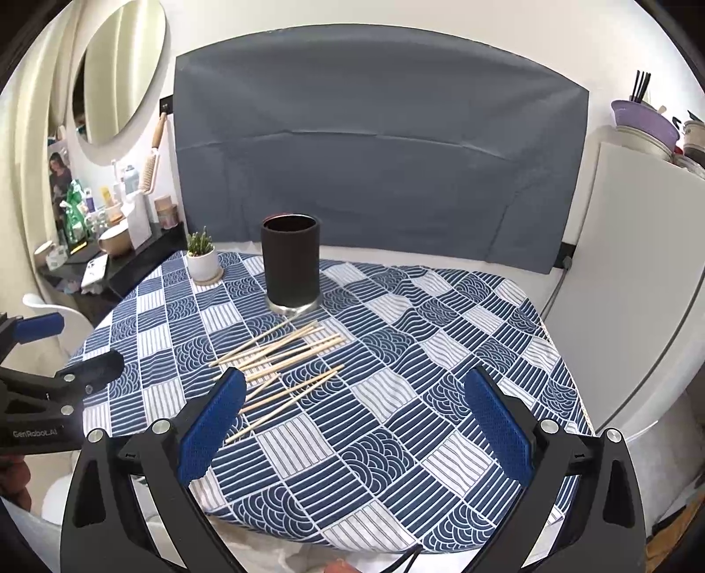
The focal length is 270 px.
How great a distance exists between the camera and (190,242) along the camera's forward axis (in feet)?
1.72

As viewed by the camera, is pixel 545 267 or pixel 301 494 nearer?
pixel 301 494

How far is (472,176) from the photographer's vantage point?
1.889 ft

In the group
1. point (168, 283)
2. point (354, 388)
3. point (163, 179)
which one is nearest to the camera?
point (354, 388)

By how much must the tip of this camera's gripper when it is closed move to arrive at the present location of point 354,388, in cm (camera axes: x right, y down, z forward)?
(0.1, 9.8, 23.8)

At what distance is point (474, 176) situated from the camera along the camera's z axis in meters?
0.57

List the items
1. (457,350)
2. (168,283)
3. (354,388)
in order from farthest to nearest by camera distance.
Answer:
1. (168,283)
2. (457,350)
3. (354,388)

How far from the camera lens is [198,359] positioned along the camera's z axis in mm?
382

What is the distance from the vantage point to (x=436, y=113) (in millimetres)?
502

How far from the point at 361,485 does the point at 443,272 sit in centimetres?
51.4

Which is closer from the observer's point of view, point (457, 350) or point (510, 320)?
point (457, 350)

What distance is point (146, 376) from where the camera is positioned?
1.090 ft

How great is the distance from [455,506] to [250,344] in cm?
38.5

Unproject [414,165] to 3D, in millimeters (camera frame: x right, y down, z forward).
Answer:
(147, -304, 582)

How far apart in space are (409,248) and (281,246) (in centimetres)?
39.1

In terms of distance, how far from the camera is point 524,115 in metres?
0.46

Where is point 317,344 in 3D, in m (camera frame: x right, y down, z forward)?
(-0.058, 0.082, 0.436)

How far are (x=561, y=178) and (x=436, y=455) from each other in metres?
0.74

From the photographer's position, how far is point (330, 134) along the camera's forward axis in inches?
21.95

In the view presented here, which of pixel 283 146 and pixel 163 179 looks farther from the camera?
pixel 163 179

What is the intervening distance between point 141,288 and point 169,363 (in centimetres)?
30.5

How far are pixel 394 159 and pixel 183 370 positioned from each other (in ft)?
2.02

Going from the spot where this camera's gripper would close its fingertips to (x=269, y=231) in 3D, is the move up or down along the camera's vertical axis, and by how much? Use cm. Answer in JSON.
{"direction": "up", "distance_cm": 13.7}

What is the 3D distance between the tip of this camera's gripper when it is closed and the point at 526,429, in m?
0.09

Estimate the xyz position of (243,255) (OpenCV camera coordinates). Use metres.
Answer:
(-0.285, -0.100, 0.665)

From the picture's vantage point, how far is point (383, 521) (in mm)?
212

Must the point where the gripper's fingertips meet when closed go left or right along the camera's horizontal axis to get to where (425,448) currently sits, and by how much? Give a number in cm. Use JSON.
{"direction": "right", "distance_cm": 9.0}
